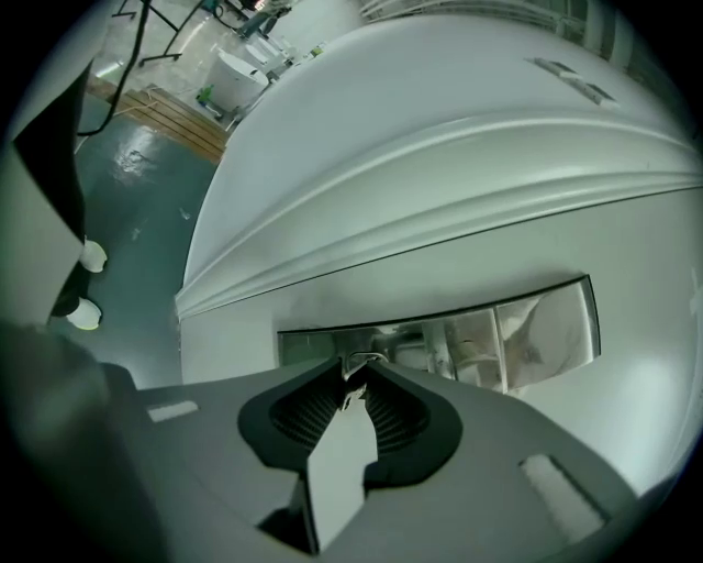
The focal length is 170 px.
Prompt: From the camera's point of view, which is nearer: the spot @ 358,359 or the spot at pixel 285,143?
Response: spot @ 358,359

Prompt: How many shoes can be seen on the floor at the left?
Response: Two shoes can be seen on the floor at the left.

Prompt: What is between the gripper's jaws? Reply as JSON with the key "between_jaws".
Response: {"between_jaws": "a small, shiny metal-looking piece"}

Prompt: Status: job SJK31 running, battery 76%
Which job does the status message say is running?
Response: The job that is running is SJK31.

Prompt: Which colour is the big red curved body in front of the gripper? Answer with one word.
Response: White

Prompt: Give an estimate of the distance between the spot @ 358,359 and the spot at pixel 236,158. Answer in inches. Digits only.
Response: 27.6

